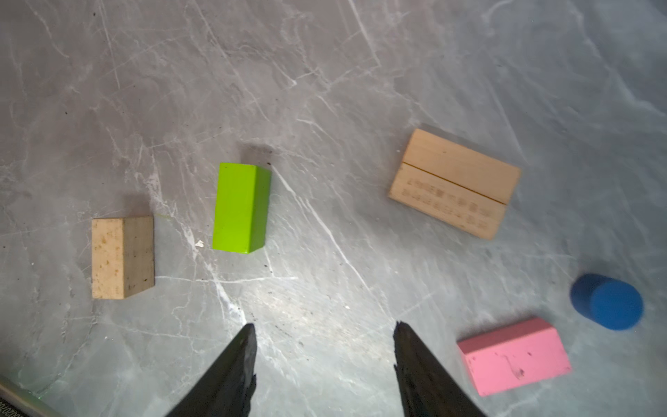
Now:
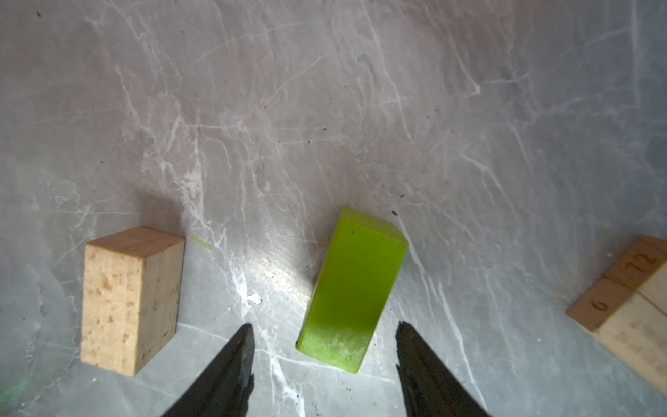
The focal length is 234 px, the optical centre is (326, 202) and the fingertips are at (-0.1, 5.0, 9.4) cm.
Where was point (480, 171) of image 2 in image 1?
[309, 124]
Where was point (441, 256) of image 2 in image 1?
[302, 181]
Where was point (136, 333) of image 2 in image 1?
[122, 268]
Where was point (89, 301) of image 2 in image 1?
[95, 254]
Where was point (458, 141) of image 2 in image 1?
[292, 112]
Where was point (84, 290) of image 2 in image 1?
[92, 248]
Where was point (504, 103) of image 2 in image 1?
[310, 85]
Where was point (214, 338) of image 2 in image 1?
[179, 281]
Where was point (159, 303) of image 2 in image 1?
[138, 253]
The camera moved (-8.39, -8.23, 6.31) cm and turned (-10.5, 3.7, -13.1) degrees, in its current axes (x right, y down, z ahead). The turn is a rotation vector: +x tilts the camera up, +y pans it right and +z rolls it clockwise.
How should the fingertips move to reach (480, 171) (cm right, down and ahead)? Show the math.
Match in image 1: (309, 124)
Lens distortion: small
Without the rotation = (309, 124) rotated by (10.5, -3.7, 13.1) degrees = (317, 69)
Shift in x = 317 - 480 = -163 px
Pixels from centre = 317 - 326 = -9 px
Depth = (focal length × move right - pixels from centre × move ahead) / shift = (234 × (-8.39) - (-9) × 6.31) / (-163) = (-1963.26 - (-56.79)) / (-163) = -1906.47 / (-163) = 11.7 cm
Right of the camera = (x - centre x) × depth / focal length = (480 - 326) × 11.7 / 234 = 7.7 cm
Down from the camera = (y - centre y) × depth / focal length = (171 - 202) × 11.7 / 234 = -1.6 cm
From the fingertips = (right, down, depth) - fingertips = (7.7, -1.6, 11.7) - (-0.1, 5.0, 9.4) = (7.8, -6.6, 2.3) cm
Would the fingertips close on that exact spot? no
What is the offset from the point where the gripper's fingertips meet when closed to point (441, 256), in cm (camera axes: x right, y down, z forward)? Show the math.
Match in image 1: (302, 181)
Lens distortion: small
Without the rotation = (302, 181) rotated by (10.5, -3.7, 13.1) degrees = (296, 130)
Shift in x = 296 - 441 = -145 px
Pixels from centre = 296 - 326 = -30 px
Depth = (focal length × move right - pixels from centre × move ahead) / shift = (234 × (-8.39) - (-30) × 6.31) / (-145) = (-1963.26 - (-189.3)) / (-145) = -1773.96 / (-145) = 12.2 cm
Right of the camera = (x - centre x) × depth / focal length = (441 - 326) × 12.2 / 234 = 6.0 cm
Down from the camera = (y - centre y) × depth / focal length = (256 - 202) × 12.2 / 234 = 2.8 cm
From the fingertips = (right, down, depth) - fingertips = (6.0, 2.8, 12.2) - (-0.1, 5.0, 9.4) = (6.1, -2.2, 2.8) cm
Would the fingertips close on that exact spot? no
